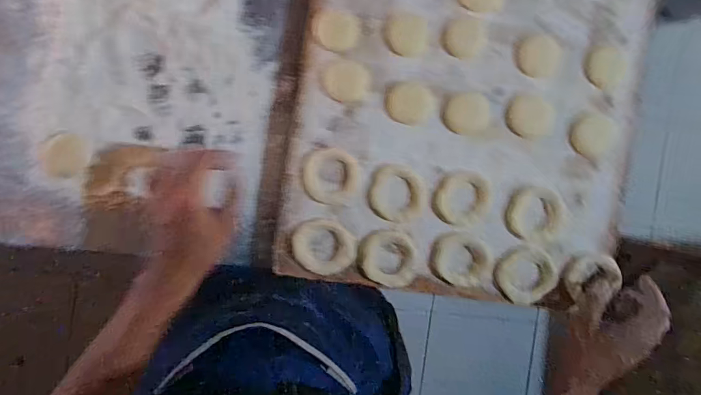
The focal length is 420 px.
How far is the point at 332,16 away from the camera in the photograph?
48.4 centimetres

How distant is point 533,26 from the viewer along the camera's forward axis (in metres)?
0.497

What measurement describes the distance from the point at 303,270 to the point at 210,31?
31.1 centimetres

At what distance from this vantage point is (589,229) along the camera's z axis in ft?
1.714

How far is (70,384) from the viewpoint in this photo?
0.373m

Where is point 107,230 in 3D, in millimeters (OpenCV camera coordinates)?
(-293, 40, 503)

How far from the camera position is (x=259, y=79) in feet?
1.711

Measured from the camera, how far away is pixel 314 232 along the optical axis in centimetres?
49.0

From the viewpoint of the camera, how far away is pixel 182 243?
0.407 metres

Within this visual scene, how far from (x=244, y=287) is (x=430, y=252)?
0.763 ft

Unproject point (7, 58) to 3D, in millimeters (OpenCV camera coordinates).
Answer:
(-401, -162, 487)

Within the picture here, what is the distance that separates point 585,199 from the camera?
20.42 inches

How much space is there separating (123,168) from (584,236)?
575mm

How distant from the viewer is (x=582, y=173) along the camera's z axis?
517 mm

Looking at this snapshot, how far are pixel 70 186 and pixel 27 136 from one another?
74 mm

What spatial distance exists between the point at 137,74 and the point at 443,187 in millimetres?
393

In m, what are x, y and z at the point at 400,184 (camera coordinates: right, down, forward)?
(0.060, -0.016, 0.498)

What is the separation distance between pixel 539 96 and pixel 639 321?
0.293 metres
